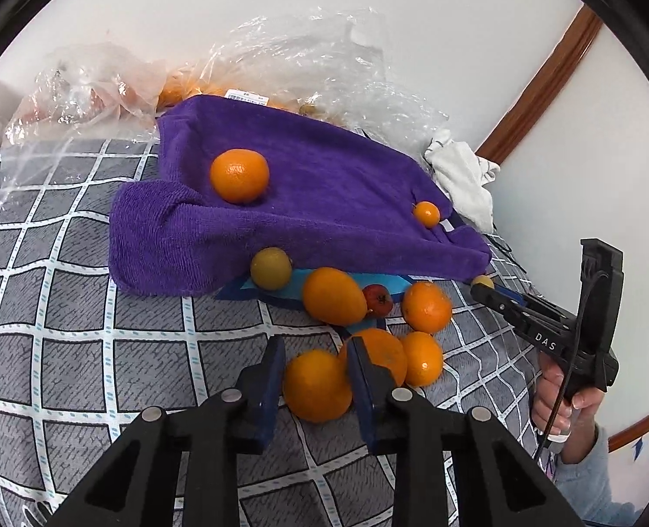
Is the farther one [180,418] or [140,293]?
[140,293]

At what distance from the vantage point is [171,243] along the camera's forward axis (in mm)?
112

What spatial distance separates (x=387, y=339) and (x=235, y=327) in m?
0.080

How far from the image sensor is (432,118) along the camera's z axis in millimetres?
436

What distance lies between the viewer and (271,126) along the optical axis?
0.904 feet

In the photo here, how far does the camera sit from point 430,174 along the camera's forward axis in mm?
469

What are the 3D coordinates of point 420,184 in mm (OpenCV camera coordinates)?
(142, -118, 369)

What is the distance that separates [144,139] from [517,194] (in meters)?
0.783

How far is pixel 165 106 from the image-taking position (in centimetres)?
25.9

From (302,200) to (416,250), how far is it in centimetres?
10.5

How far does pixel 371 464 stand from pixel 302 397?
2.29 inches

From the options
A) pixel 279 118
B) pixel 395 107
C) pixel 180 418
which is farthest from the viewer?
pixel 395 107

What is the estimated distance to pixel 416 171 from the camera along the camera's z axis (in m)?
0.379

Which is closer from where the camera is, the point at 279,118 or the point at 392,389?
the point at 392,389

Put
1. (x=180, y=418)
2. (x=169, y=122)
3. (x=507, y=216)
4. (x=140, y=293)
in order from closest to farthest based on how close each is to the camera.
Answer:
(x=180, y=418), (x=140, y=293), (x=169, y=122), (x=507, y=216)

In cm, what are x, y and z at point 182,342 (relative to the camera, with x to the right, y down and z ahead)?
(-6.7, 3.7, 11.0)

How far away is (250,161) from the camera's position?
169 mm

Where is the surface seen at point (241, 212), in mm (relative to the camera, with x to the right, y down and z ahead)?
(-43, -26, 132)

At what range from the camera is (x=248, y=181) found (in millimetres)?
168

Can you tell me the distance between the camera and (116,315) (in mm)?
98

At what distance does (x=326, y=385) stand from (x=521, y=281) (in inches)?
18.85

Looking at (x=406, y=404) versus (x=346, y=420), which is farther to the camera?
(x=346, y=420)

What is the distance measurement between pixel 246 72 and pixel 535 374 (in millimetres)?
544
